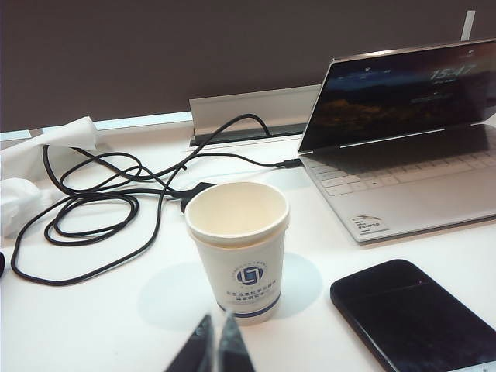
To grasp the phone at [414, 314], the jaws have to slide right.
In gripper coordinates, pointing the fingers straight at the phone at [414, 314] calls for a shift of 4.9 inches right and 4.9 inches down.
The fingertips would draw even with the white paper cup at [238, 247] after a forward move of 4.4 inches.
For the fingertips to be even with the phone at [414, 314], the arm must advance 4.6 inches.
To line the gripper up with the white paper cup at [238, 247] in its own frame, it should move 0.1 inches left and 2.4 inches down.
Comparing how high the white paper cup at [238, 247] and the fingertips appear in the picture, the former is higher.
